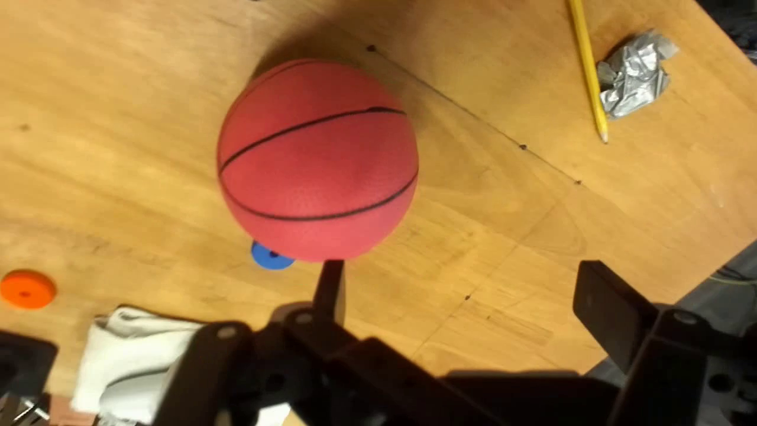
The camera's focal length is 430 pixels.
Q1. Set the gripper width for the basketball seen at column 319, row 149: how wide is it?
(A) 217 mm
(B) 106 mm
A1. (B)

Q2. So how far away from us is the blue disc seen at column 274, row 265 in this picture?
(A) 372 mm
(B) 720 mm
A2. (A)

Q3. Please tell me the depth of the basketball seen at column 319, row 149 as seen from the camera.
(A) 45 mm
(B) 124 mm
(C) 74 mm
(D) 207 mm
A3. (D)

